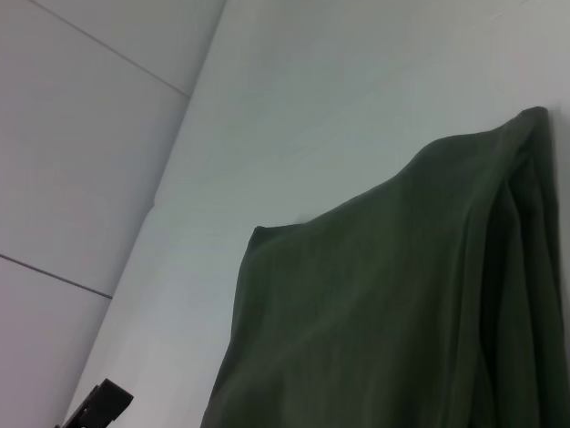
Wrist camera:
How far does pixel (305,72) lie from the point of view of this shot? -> 0.628 m.
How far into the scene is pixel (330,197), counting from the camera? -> 0.462 m.
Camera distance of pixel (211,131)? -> 0.826 m.
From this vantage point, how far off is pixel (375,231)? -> 0.371 m.
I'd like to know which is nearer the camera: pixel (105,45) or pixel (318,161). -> Pixel (318,161).
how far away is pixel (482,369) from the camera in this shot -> 0.234 m.
